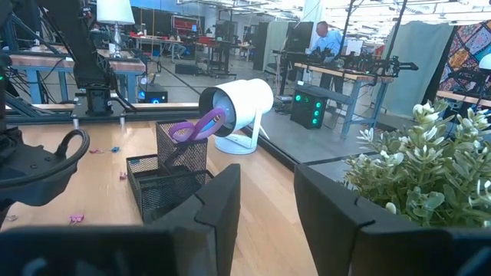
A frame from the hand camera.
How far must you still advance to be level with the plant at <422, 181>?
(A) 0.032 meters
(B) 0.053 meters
(A)

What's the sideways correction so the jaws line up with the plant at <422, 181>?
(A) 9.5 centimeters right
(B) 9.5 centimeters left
(A)

